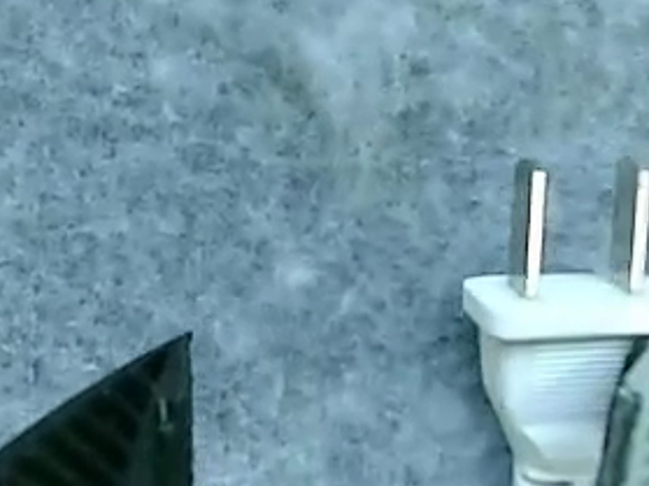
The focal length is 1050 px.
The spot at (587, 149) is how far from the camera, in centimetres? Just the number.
12.8

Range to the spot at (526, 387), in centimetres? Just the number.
12.6

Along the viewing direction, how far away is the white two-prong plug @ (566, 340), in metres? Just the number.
0.124

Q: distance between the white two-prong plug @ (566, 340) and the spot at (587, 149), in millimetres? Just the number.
23

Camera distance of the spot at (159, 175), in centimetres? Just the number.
13.7

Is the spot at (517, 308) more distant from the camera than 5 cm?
Yep.

